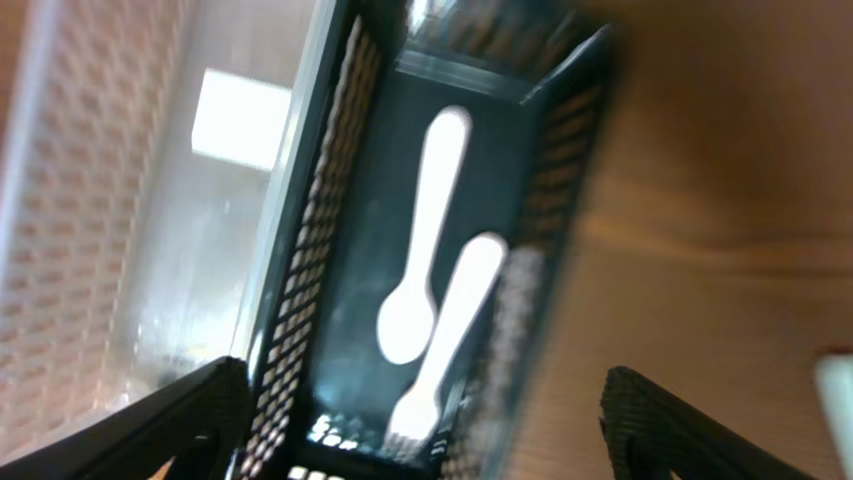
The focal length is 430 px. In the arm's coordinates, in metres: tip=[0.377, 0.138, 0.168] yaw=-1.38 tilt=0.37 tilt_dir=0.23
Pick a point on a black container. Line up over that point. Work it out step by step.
Black container: pixel (511, 59)
Where the gripper would land: (428, 277)
Gap right in the image ≈ 0.044 m
Gap up in the image ≈ 0.125 m
Image right, in the arm's axes = (cos(yaw), sin(yaw)) = (cos(-1.38), sin(-1.38)) = (0.190, -0.982)
Image up, in the arm's axes = (-sin(yaw), cos(yaw)) = (0.982, 0.190)
Move = gap right × image right + gap up × image up = 0.044 × (0.190, -0.982) + 0.125 × (0.982, 0.190) = (0.131, -0.019) m
Target = tip + move = (0.377, 0.138) + (0.131, -0.019) = (0.508, 0.119) m
Distance to move = √(0.131² + (-0.019)²) = 0.132 m
Lined up before moving (within 0.02 m)? 0.132 ≥ 0.02, so no
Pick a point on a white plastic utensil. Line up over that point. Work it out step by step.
White plastic utensil: pixel (407, 311)
Where the gripper would land: (428, 277)
Gap right in the image ≈ -0.013 m
Gap up in the image ≈ -0.021 m
Image right, in the arm's axes = (cos(yaw), sin(yaw)) = (cos(-1.38), sin(-1.38)) = (0.190, -0.982)
Image up, in the arm's axes = (-sin(yaw), cos(yaw)) = (0.982, 0.190)
Move = gap right × image right + gap up × image up = -0.013 × (0.190, -0.982) + (-0.021) × (0.982, 0.190) = (-0.023, 0.009) m
Target = tip + move = (0.377, 0.138) + (-0.023, 0.009) = (0.354, 0.147) m
Distance to move = √((-0.023)² + 0.009²) = 0.025 m
Lined up before moving (within 0.02 m)? 0.025 ≥ 0.02, so no
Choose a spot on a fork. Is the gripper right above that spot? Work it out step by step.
Fork: pixel (416, 414)
Where the gripper would land: (428, 277)
Gap right in the image ≈ -0.007 m
Gap up in the image ≈ -0.088 m
Image right, in the arm's axes = (cos(yaw), sin(yaw)) = (cos(-1.38), sin(-1.38)) = (0.190, -0.982)
Image up, in the arm's axes = (-sin(yaw), cos(yaw)) = (0.982, 0.190)
Move = gap right × image right + gap up × image up = -0.007 × (0.190, -0.982) + (-0.088) × (0.982, 0.190) = (-0.088, -0.010) m
Target = tip + move = (0.377, 0.138) + (-0.088, -0.010) = (0.289, 0.128) m
Distance to move = √((-0.088)² + (-0.010)²) = 0.089 m
Lined up (within 0.02 m)? 0.089 ≥ 0.02, so no
